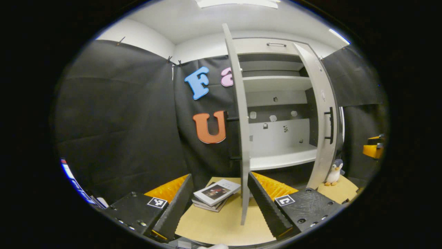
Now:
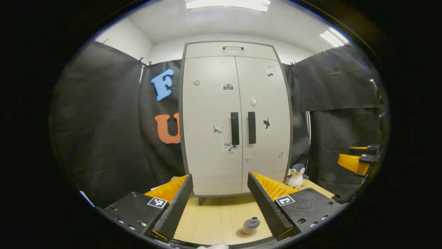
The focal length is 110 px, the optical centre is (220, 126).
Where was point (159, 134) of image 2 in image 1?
[199, 134]
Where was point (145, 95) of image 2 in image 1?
[180, 94]
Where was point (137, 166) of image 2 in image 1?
[175, 168]
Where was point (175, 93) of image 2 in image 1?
[213, 91]
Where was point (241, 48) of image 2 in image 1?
[284, 45]
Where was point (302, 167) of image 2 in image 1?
[341, 162]
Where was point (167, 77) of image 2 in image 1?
[202, 75]
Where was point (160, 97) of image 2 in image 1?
[197, 96]
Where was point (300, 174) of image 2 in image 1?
[338, 169]
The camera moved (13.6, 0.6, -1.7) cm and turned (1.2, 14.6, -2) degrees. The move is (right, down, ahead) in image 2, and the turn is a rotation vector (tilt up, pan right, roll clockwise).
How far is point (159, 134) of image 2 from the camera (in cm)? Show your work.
Match in image 1: (199, 134)
Lens distortion: too large to triangulate
Estimated depth: about 94.6 cm
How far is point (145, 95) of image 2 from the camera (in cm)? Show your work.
Match in image 1: (180, 94)
Lens distortion: too large to triangulate
Estimated depth: about 87.2 cm
